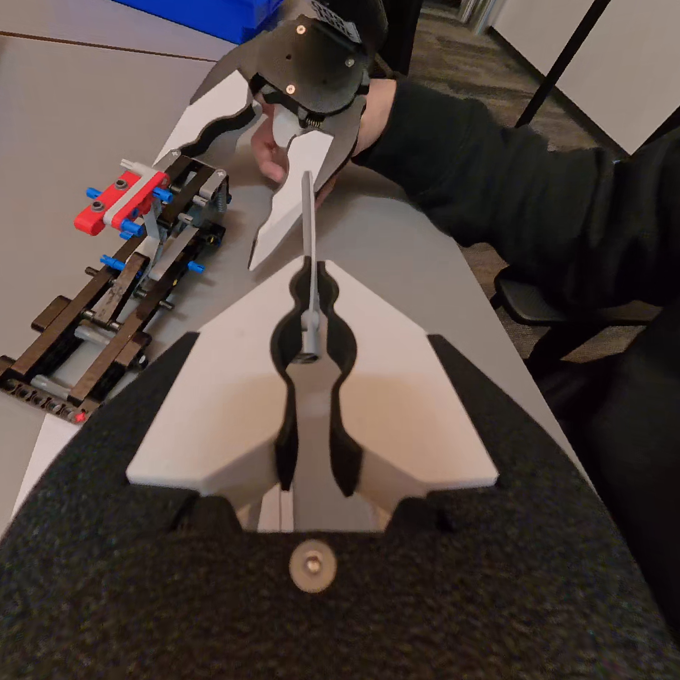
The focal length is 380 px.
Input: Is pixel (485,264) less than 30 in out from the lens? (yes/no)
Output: No.
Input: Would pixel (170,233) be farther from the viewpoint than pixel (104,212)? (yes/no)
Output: Yes.
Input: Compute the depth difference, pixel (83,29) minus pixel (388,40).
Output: -23.7 in.
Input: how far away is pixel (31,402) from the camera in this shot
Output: 7.1 in.
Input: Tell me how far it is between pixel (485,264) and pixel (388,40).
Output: 34.0 in.
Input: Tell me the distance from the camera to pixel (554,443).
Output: 3.0 in.
